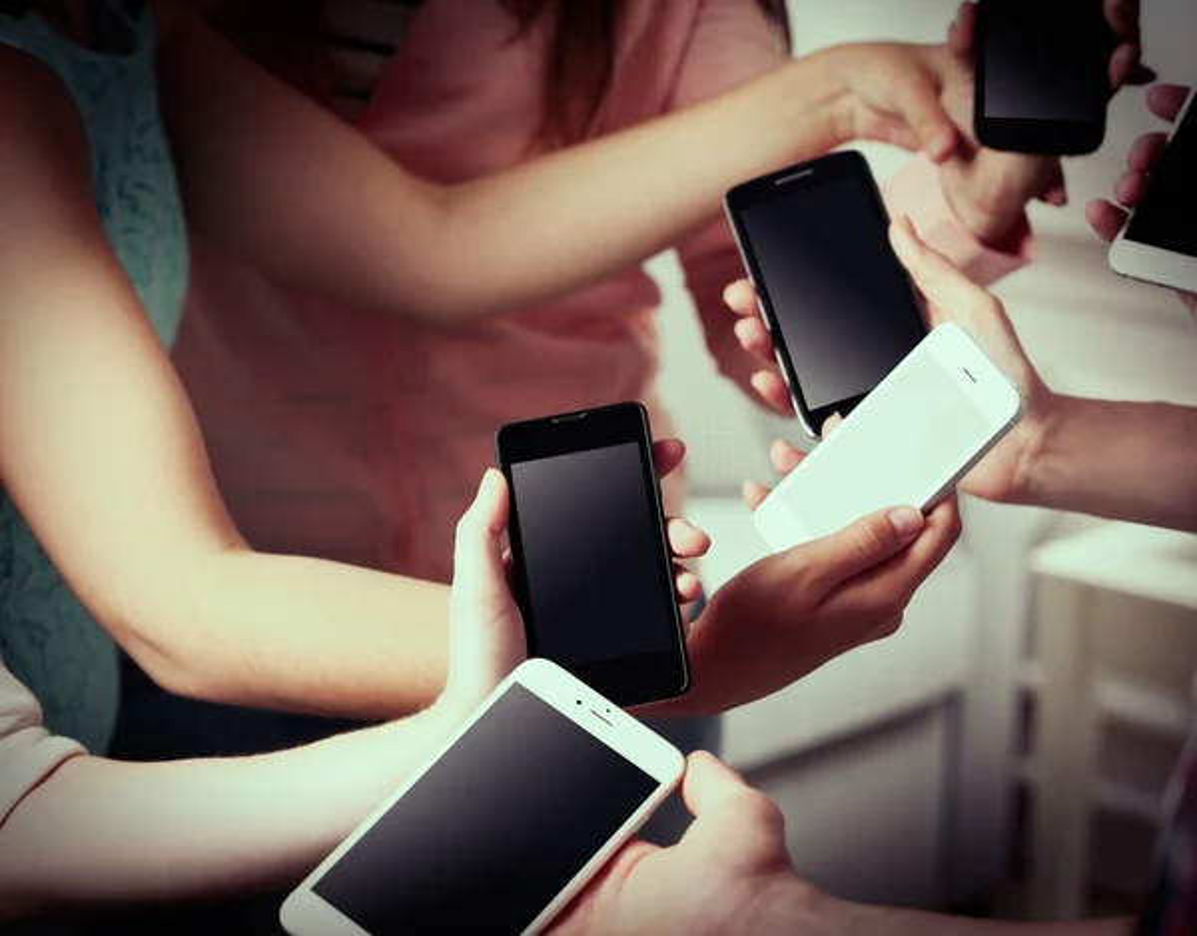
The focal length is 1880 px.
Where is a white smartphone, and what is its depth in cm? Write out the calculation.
Location: (898, 442)
Opposite edges: (765, 539), (998, 370)
Size in pixels = sqrt((998 - 765)^2 + (539 - 370)^2) = 288 px
Physical size ≈ 12.2 cm
Depth = focal length * physical size / size in pixels = 1880 * 12.2 / 288 = 79.6 cm
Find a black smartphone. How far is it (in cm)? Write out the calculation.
Location: (595, 551)
Opposite edges: (559, 416), (631, 703)
Size in pixels = sqrt((631 - 559)^2 + (703 - 416)^2) = 296 px
Physical size ≈ 12.5 cm
Depth = focal length * physical size / size in pixels = 1880 * 12.5 / 296 = 79.4 cm
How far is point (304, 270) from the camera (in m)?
0.905
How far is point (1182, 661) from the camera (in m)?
0.818
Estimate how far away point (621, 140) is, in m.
0.918
